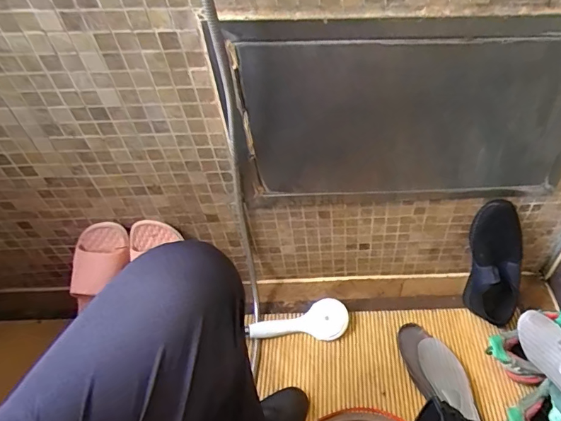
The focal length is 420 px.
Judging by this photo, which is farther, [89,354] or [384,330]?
[384,330]

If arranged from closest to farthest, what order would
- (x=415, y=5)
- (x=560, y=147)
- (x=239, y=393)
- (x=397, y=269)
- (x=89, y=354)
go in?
(x=89, y=354)
(x=239, y=393)
(x=415, y=5)
(x=560, y=147)
(x=397, y=269)

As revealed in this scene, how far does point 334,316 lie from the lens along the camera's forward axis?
897 mm

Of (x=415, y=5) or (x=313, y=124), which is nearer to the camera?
(x=415, y=5)

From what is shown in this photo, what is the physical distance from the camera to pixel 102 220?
2.998 ft

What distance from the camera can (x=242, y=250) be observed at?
967 mm

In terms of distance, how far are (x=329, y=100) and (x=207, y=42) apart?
0.629 feet

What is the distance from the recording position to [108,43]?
0.627 meters

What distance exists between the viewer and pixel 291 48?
1.950ft

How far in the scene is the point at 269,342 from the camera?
36.01 inches

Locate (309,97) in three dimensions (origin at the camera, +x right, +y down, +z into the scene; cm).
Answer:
(4.8, -17.4, 65.3)

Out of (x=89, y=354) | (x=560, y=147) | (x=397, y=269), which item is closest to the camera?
(x=89, y=354)

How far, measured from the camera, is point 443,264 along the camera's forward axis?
95.4 cm

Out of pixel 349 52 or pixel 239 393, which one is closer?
pixel 239 393

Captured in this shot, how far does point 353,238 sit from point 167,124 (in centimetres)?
43.6

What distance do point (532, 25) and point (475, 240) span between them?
0.404 m

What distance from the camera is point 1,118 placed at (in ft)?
2.459

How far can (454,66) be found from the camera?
0.590 meters

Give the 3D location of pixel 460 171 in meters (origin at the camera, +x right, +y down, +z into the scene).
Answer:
(0.331, -0.072, 0.731)

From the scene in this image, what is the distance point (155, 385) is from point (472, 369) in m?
0.661

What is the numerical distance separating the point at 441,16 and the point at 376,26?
0.296ft

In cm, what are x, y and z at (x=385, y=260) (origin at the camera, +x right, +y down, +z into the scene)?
(24.7, 11.7, 96.0)

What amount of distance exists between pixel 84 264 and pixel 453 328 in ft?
2.534
